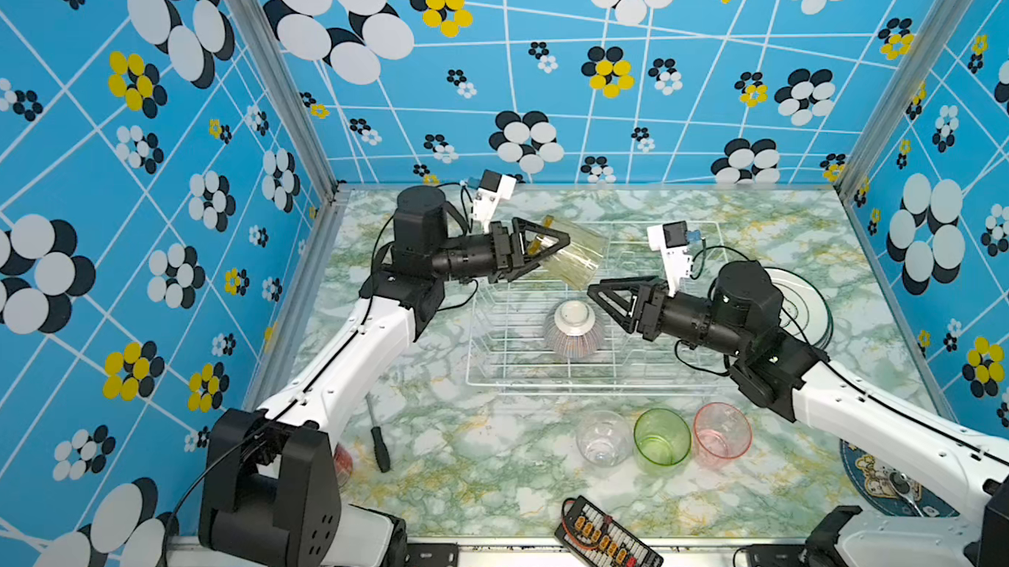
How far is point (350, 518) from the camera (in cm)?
56.2
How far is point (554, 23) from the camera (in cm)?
97.3
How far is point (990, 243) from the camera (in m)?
0.859
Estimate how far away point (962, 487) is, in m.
0.439
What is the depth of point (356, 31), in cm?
98.1
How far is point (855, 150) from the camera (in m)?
1.176
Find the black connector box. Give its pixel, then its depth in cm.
(622, 561), 74.7 cm
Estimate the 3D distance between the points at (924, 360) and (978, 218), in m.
0.289
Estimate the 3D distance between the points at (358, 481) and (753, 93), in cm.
99.8
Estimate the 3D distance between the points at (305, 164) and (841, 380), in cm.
108.8
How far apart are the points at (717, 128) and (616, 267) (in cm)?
37.3
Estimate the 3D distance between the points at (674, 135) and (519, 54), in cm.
38.3
